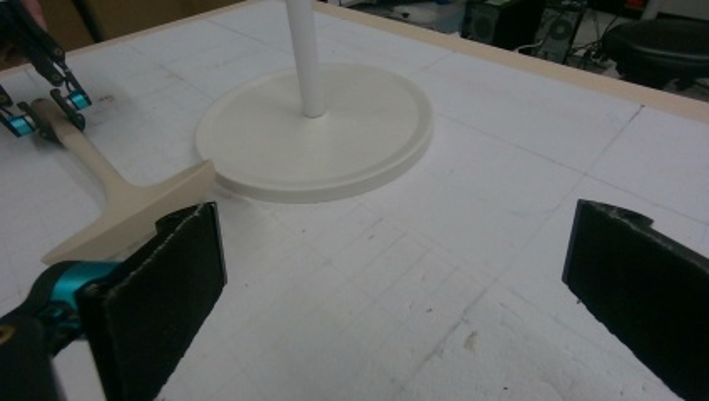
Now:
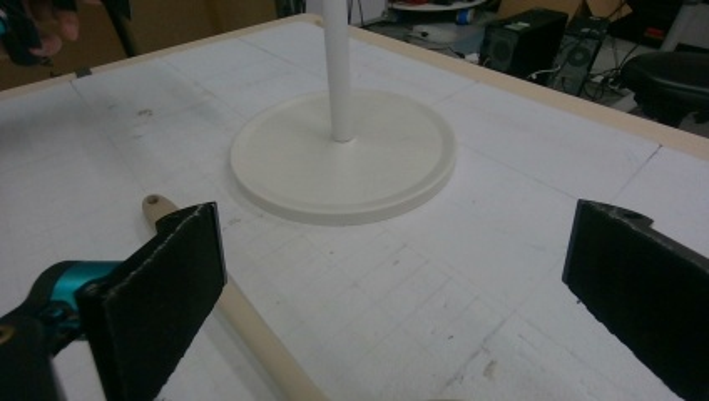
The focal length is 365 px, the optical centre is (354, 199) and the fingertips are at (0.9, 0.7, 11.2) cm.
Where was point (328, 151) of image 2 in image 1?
[299, 127]
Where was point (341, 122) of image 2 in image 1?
[311, 98]
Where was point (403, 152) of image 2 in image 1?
[378, 125]
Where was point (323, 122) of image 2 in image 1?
[293, 99]
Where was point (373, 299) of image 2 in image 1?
[347, 277]
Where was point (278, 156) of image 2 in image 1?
[246, 135]
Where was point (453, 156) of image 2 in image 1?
[430, 126]
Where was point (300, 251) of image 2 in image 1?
[269, 231]
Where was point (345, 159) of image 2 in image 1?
[317, 135]
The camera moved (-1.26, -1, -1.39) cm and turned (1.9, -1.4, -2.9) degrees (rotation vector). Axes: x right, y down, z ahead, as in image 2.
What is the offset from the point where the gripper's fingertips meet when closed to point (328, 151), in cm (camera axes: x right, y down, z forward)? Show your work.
Match in image 1: (299, 127)
Lens distortion: small
Without the rotation = (299, 127) rotated by (-1.9, 1.4, 2.9) degrees = (312, 137)
Shift in x = 312 - 328 = -16 px
Pixels from centre = 312 - 354 = -42 px
Depth = (focal length · move right - pixels from centre · move ahead) / shift = (365 · (-1.26) - (-42) · (-1.39)) / (-16) = (-459.9 - 58.38) / (-16) = -518.28 / (-16) = 32.4 cm
Right of the camera = (x - centre x) · depth / focal length = (328 - 354) · 32.4 / 365 = -2.3 cm
Down from the camera = (y - centre y) · depth / focal length = (151 - 199) · 32.4 / 365 = -4.3 cm
From the fingertips = (right, down, depth) - fingertips = (-2.3, -4.3, 32.4) - (0.9, 0.7, 11.2) = (-3.2, -5.0, 21.2) cm
Would closing now pinch that exact spot? no
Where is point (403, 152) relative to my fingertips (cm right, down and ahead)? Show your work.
Match in image 1: (378, 125)
Lens distortion: small
Without the rotation = (378, 125) rotated by (-1.9, 1.4, 2.9) degrees = (390, 139)
Shift in x = 390 - 403 = -13 px
Pixels from centre = 390 - 354 = 36 px
Depth = (focal length · move right - pixels from centre · move ahead) / shift = (365 · (-1.26) - 36 · (-1.39)) / (-13) = (-459.9 - (-50.04)) / (-13) = -409.86 / (-13) = 31.5 cm
Right of the camera = (x - centre x) · depth / focal length = (403 - 354) · 31.5 / 365 = 4.2 cm
Down from the camera = (y - centre y) · depth / focal length = (152 - 199) · 31.5 / 365 = -4.1 cm
From the fingertips = (right, down, depth) - fingertips = (4.2, -4.1, 31.5) - (0.9, 0.7, 11.2) = (3.3, -4.8, 20.3) cm
Would closing now pinch that exact spot? no
